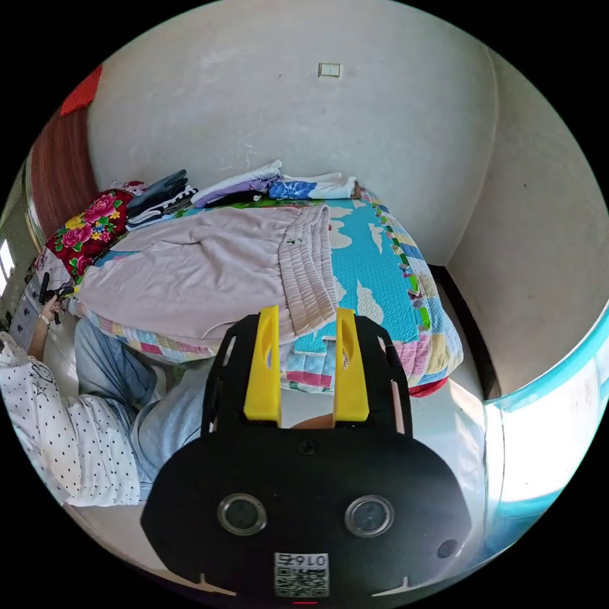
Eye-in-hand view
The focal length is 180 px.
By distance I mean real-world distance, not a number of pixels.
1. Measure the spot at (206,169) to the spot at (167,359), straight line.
1468 millimeters
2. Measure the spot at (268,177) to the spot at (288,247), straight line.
731 millimeters
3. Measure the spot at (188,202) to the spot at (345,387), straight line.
1610 millimeters
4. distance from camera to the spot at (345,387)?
68 millimeters
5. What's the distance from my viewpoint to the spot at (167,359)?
469 millimeters
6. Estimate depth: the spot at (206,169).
1041 millimeters
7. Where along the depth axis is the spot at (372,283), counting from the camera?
427 millimeters
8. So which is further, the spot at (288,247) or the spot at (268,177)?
The spot at (268,177)
